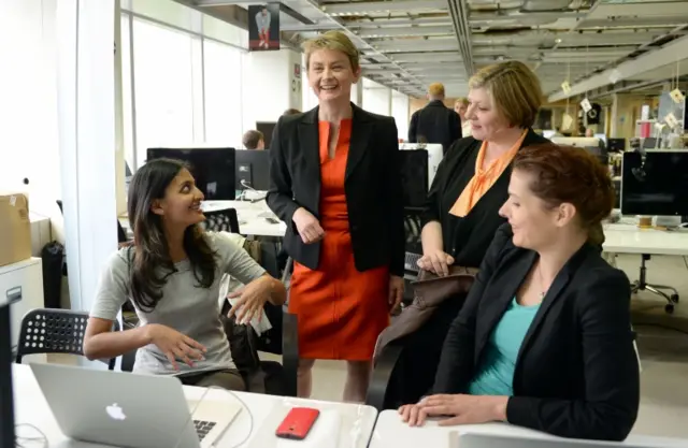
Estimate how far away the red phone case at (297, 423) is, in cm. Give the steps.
Edge pixels: (275, 435), (319, 410)
Physical size ~ 11.2 cm
Size in pixels = sqrt((319 - 275)**2 + (435 - 410)**2) = 51 px
Focal length ~ 630 px
Depth = focal length * physical size / size in pixels = 630 * 11.2 / 51 = 138.4 cm
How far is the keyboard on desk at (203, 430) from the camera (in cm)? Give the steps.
Edge pixels: (193, 422), (216, 422)
Physical size ~ 5.2 cm
Size in pixels = 216 - 193 = 23 px
Depth = focal length * physical size / size in pixels = 630 * 5.2 / 23 = 142.4 cm
